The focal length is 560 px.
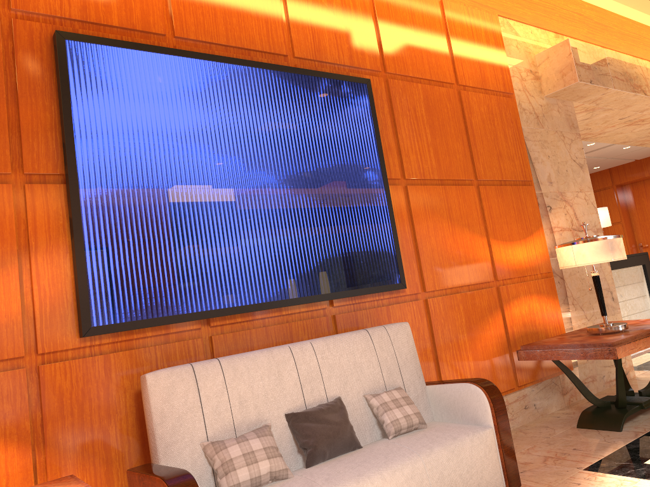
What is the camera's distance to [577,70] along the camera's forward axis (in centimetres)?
513

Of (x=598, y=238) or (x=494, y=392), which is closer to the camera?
(x=494, y=392)

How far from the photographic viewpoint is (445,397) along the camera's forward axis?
10.3 ft

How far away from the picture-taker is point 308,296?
3197mm

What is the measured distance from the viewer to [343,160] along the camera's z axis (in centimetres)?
358

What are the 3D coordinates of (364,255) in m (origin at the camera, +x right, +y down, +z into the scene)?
(0.24, 0.22, 3.51)

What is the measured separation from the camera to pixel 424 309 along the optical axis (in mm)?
3827

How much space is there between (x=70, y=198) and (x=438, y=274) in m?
2.44

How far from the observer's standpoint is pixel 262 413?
261 cm

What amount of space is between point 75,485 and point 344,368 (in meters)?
1.37

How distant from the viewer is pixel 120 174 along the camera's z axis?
8.92ft

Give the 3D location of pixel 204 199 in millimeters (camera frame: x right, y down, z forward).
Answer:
(-631, -113, 2952)

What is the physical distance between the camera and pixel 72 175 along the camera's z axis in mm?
2579

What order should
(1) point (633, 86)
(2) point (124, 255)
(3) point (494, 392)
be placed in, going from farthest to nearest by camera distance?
(1) point (633, 86) → (3) point (494, 392) → (2) point (124, 255)

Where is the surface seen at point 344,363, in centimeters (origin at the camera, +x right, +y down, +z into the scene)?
(10, 75, 296)

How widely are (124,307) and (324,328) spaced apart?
1.17 metres

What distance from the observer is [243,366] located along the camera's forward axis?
2.66 meters

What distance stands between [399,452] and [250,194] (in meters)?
1.53

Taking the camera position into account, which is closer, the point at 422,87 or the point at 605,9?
the point at 422,87

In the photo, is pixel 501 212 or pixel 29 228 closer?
pixel 29 228

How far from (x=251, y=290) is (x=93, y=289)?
0.80 meters

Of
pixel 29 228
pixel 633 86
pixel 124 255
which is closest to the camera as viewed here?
pixel 29 228

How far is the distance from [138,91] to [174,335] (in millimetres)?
1246
